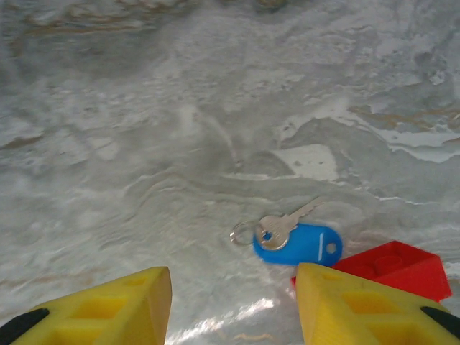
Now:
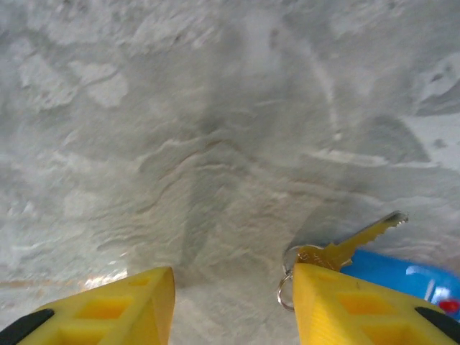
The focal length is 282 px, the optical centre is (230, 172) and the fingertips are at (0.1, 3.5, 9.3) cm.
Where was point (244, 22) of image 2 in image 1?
[178, 111]
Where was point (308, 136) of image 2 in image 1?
[221, 166]
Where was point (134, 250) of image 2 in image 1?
[123, 247]
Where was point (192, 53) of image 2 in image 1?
[152, 128]
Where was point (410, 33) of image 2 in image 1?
[266, 108]
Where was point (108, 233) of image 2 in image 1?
[106, 237]
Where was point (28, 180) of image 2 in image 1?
[58, 207]
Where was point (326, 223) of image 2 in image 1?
[241, 218]
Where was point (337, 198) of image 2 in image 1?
[245, 201]
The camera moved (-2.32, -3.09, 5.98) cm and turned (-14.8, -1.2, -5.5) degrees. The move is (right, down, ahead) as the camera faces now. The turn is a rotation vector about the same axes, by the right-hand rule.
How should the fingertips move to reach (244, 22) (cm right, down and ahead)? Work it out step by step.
In image 1: (178, 111)
Lens distortion: small
Without the rotation = (178, 111) rotated by (14.8, 1.2, 5.5) degrees = (190, 24)
Disparity in x = 190 - 244 = -54 px
Pixels from centre = 190 - 230 = -40 px
Depth = (focal length * move right - pixels from centre * move ahead) / disparity = (282 * (-2.32) - (-40) * 5.98) / (-54) = (-654.24 - (-239.2)) / (-54) = -415.04 / (-54) = 7.7 cm
Right of the camera = (x - centre x) * depth / focal length = (244 - 230) * 7.7 / 282 = 0.4 cm
Down from the camera = (y - centre y) * depth / focal length = (22 - 172) * 7.7 / 282 = -4.1 cm
Offset = (right, down, depth) - fingertips = (0.4, -4.1, 7.7) - (0.1, 3.5, 9.3) = (0.3, -7.6, -1.6) cm
Between the fingers? no
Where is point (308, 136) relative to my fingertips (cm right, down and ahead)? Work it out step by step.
In image 1: (221, 166)
Lens distortion: small
Without the rotation = (221, 166) rotated by (14.8, 1.2, 5.5) degrees = (231, 91)
Disparity in x = 231 - 308 = -77 px
Pixels from centre = 231 - 230 = 1 px
Depth = (focal length * move right - pixels from centre * move ahead) / disparity = (282 * (-2.32) - 1 * 5.98) / (-77) = (-654.24 - 5.98) / (-77) = -660.22 / (-77) = 8.6 cm
Right of the camera = (x - centre x) * depth / focal length = (308 - 230) * 8.6 / 282 = 2.4 cm
Down from the camera = (y - centre y) * depth / focal length = (136 - 172) * 8.6 / 282 = -1.1 cm
Offset = (right, down, depth) - fingertips = (2.4, -1.1, 8.6) - (0.1, 3.5, 9.3) = (2.3, -4.6, -0.7) cm
Between the fingers? no
